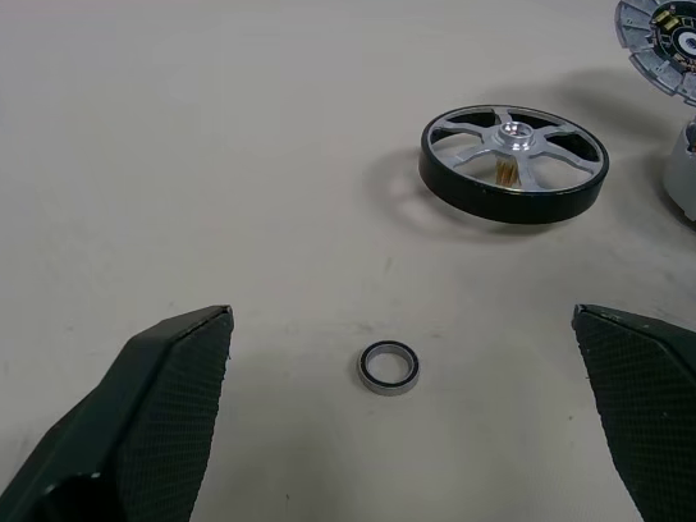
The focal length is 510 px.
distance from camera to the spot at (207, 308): 10 cm
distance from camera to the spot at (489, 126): 25 cm
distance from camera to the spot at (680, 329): 8 cm
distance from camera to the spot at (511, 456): 12 cm
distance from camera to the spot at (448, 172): 20 cm
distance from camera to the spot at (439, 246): 20 cm
